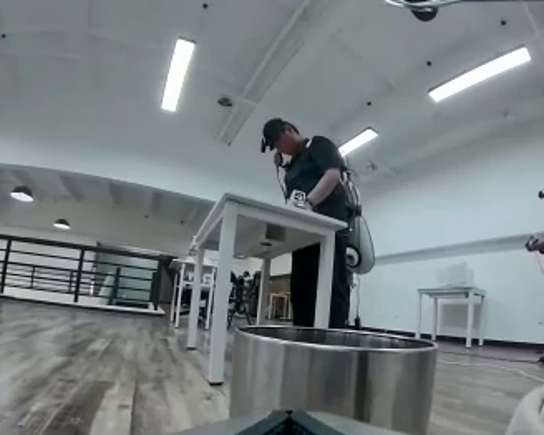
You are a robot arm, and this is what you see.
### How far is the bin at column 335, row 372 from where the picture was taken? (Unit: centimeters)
Approximately 16.0 centimeters.

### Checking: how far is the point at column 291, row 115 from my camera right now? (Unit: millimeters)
The camera is 4321 millimeters from the point at column 291, row 115.

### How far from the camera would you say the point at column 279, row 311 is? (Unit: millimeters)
Somewhere near 6219 millimeters.

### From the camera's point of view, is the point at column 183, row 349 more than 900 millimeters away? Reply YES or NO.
YES

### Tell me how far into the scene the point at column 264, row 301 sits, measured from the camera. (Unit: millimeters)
Depth: 1733 millimeters.

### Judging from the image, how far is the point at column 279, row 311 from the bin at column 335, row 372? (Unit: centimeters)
The distance is about 648.6 centimeters.

